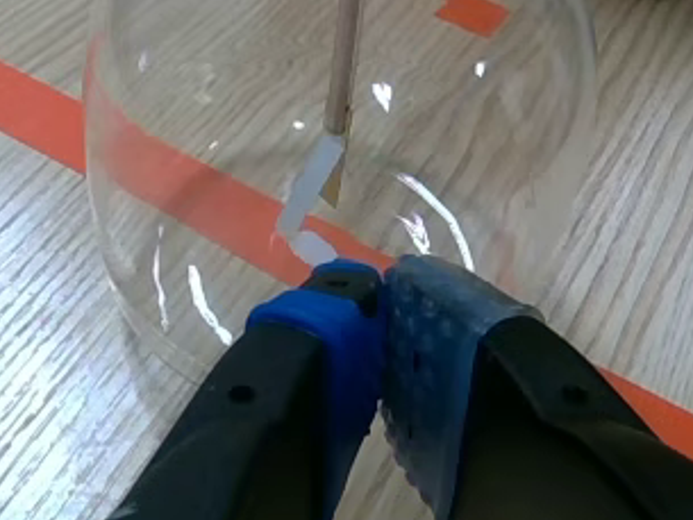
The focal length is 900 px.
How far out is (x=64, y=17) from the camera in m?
0.25

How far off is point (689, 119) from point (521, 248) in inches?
2.98

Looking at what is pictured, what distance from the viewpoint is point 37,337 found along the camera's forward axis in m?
0.19

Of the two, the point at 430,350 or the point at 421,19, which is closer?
the point at 430,350

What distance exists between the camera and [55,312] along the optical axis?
0.19m

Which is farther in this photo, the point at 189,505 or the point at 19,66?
the point at 19,66

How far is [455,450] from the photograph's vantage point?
0.10 m

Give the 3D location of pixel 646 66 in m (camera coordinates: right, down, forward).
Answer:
(0.089, -0.058, 0.270)

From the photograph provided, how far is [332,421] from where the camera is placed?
0.350 ft

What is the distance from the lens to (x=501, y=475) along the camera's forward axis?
0.10 m

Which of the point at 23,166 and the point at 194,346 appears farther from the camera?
the point at 23,166

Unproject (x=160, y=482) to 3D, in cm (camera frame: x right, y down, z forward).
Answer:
(-1.6, 1.9, 7.6)

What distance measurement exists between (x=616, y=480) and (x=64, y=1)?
22.8 cm

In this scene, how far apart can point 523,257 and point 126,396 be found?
0.10 metres

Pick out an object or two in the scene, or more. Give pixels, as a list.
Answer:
- round glass flask [337, 132]

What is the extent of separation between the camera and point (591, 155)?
0.24m

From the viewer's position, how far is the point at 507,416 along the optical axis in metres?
0.09

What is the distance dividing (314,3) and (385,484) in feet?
0.32
